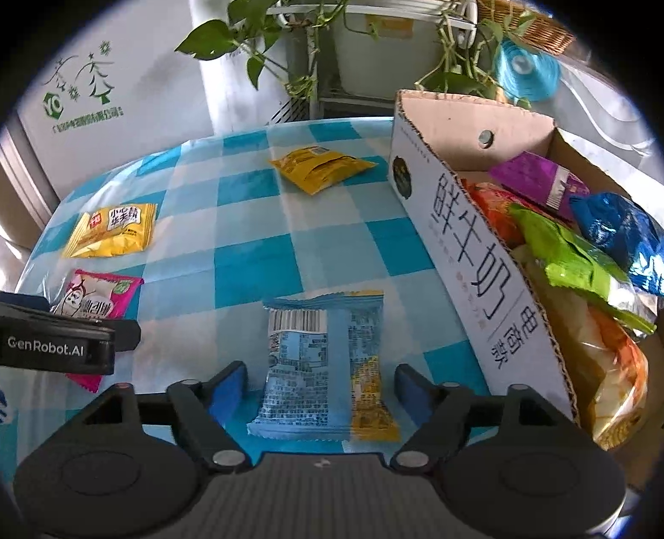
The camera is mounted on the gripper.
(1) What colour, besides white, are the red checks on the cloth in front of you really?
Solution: Blue
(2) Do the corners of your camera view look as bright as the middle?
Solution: No, the corners are darkened to black while the middle is well lit.
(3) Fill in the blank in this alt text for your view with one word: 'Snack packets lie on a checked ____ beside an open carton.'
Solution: Tablecloth
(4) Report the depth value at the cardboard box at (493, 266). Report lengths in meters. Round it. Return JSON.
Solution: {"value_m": 0.13}
